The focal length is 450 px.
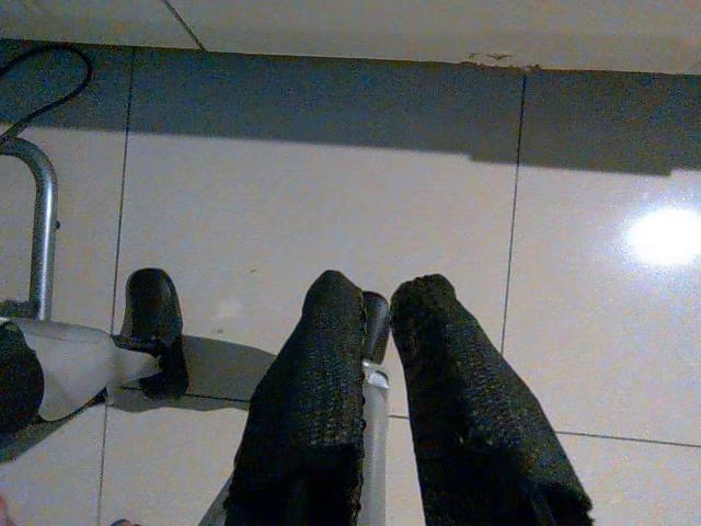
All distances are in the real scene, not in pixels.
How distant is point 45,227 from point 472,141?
62.9cm

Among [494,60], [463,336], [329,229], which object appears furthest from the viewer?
[329,229]

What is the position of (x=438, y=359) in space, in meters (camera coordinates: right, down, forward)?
(0.015, 0.017, 0.072)

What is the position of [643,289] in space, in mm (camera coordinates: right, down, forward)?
(409, 48, 613)

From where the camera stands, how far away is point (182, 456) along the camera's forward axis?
2.155 ft

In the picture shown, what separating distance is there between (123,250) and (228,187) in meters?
0.184

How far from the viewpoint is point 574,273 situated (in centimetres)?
61.8

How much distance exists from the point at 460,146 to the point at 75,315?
2.033ft

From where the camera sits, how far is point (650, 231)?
24.16 inches

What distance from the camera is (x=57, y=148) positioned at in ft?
2.176

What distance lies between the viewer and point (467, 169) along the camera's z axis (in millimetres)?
627

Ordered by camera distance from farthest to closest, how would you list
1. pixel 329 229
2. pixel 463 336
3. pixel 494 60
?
pixel 329 229 > pixel 494 60 > pixel 463 336

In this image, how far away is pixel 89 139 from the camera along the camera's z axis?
66.1 centimetres

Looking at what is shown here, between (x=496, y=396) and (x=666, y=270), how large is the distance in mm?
691

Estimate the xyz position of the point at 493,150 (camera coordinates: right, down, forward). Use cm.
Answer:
(20.3, -14.8, 62.5)

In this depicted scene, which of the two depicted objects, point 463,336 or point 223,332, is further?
point 223,332

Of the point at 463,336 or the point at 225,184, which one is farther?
the point at 225,184

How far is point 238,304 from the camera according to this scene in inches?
25.52

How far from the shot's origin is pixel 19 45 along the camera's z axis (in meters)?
0.666

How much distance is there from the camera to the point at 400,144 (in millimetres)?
633

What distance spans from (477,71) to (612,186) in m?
0.250

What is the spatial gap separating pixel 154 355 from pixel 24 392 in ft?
0.832
